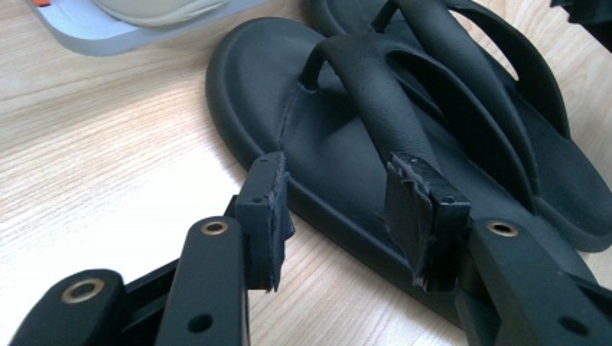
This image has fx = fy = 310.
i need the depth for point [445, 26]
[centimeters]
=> 18.2 cm, roughly.
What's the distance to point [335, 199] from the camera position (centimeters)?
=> Roughly 16.4 cm from the viewpoint.
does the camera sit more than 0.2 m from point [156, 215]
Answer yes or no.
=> No
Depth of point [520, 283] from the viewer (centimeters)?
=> Depth: 5.5 cm.
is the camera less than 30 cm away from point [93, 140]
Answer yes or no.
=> Yes
